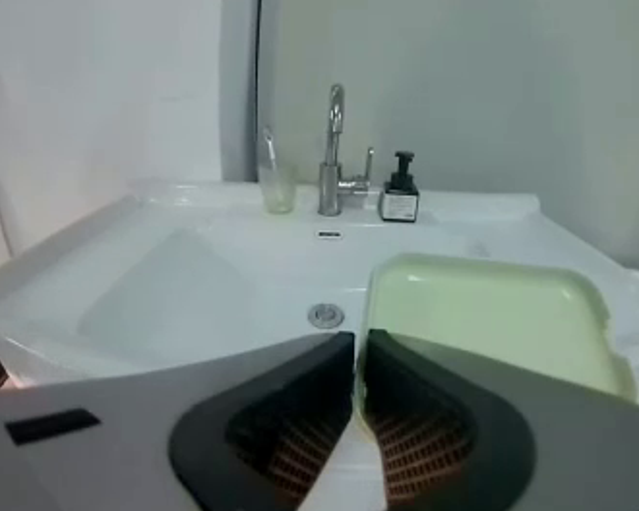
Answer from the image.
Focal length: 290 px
| point (200, 167) or point (268, 337) farther away | Point (200, 167) |
| point (349, 233) depth from viewpoint | 572 millimeters |
| Euclidean distance point (349, 233) to point (200, 167) | 379 millimeters |
| measured depth of point (124, 84) | 563 millimeters |
| range point (268, 337) to point (124, 84) | 645 millimeters |
| point (159, 142) depth value | 625 millimeters |
| point (316, 242) to point (159, 142) dist | 441 millimeters |
